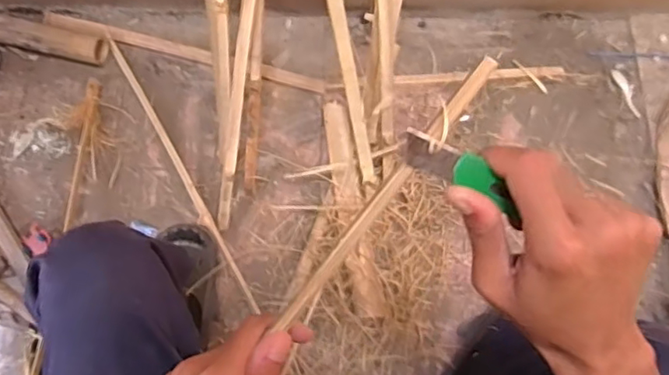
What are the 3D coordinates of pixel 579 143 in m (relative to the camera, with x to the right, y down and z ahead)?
(0.454, -0.083, 1.121)

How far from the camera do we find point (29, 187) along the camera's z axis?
1.062 m

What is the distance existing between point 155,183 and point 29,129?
0.282m

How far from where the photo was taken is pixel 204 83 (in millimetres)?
1137

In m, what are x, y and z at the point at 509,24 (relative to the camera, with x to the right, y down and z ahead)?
(0.356, -0.335, 1.223)

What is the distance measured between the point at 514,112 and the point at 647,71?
0.257 metres

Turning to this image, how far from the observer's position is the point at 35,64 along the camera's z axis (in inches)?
44.96

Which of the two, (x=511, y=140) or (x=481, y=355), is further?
(x=511, y=140)

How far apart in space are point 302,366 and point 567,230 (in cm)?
72.1

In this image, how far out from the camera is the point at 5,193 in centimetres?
105.4

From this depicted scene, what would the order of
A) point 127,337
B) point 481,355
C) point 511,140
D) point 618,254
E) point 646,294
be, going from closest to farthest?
point 618,254
point 127,337
point 481,355
point 646,294
point 511,140

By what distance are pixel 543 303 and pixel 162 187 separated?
0.858m

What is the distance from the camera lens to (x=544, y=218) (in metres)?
0.309

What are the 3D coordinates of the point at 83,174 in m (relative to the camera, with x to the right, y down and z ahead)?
(-0.471, -0.025, 1.065)

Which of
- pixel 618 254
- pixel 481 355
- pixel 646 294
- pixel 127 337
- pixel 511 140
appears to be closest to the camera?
pixel 618 254

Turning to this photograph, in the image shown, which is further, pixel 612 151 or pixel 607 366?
pixel 612 151

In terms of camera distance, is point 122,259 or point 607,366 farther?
point 122,259

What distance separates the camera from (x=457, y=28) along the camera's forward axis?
47.16 inches

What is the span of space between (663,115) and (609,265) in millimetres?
927

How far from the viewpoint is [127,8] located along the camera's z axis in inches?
46.25

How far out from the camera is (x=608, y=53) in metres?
1.170

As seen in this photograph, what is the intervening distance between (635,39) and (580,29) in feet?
0.333

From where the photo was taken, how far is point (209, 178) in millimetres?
1066
